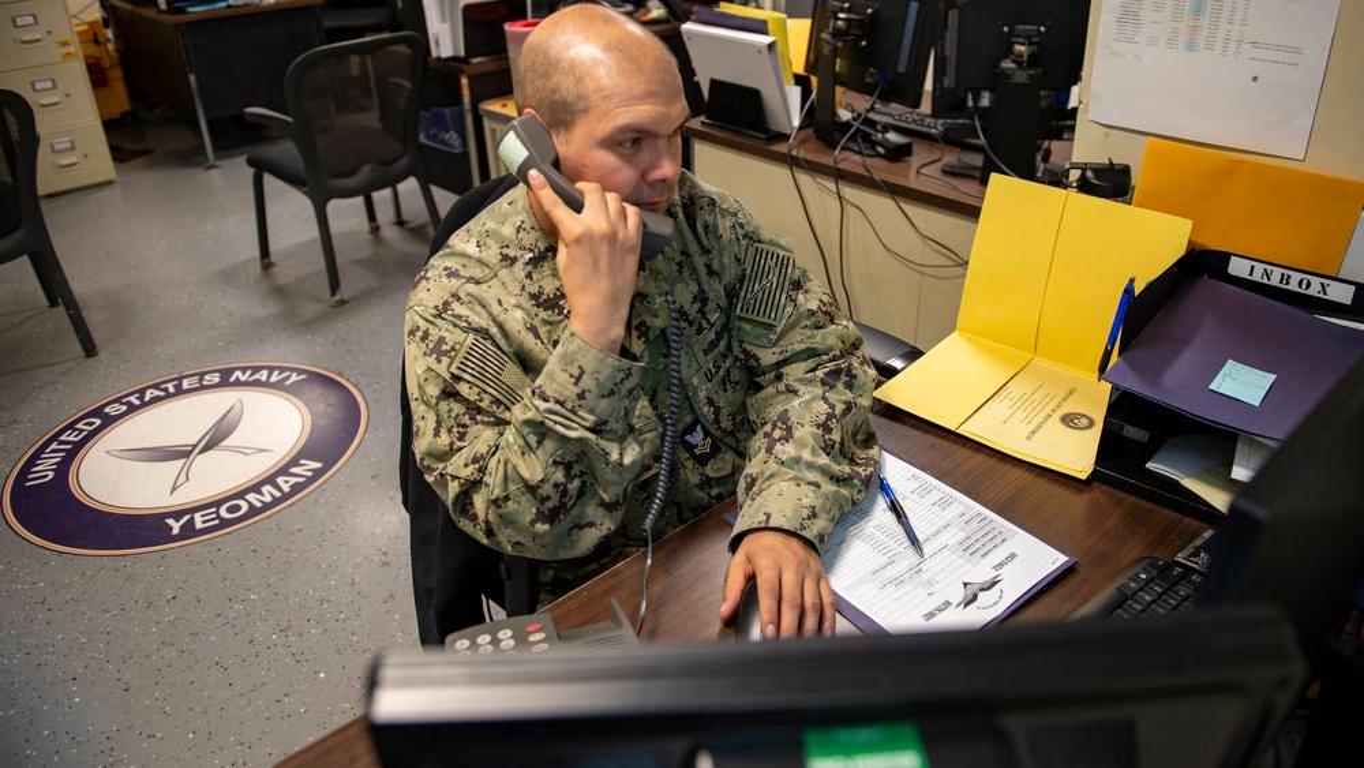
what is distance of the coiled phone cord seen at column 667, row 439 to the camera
1378 millimeters

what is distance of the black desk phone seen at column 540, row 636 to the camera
1091 millimeters

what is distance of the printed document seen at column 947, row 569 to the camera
1198 millimeters

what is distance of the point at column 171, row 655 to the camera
2056 millimeters

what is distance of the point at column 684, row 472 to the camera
1423 millimeters

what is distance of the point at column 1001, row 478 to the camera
1344 millimeters

